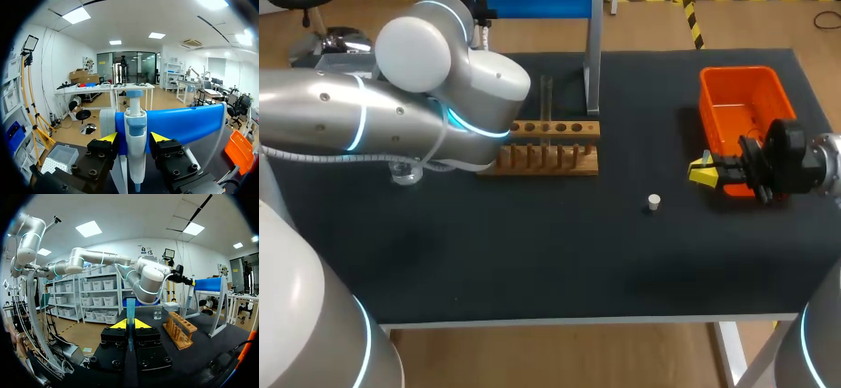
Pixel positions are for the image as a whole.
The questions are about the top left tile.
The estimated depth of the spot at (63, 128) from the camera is 139 cm.
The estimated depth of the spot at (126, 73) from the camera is 288 cm.
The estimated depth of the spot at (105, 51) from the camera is 483 cm.
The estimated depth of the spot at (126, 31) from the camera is 243 cm.
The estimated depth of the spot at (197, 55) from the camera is 370 cm.
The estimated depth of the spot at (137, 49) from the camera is 490 cm.
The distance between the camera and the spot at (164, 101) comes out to 289 cm.
